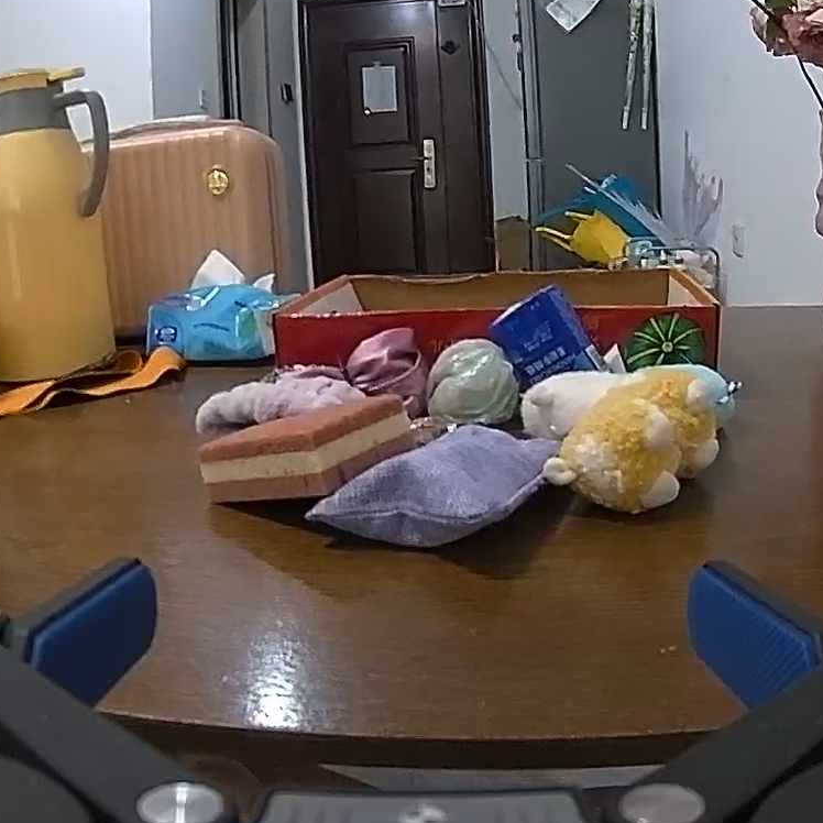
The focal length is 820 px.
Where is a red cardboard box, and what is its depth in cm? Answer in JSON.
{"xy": [347, 327], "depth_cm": 58.7}
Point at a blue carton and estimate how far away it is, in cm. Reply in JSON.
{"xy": [542, 337], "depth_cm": 53.5}
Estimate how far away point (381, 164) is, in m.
5.040
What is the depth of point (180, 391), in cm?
68.6
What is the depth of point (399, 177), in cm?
505.0
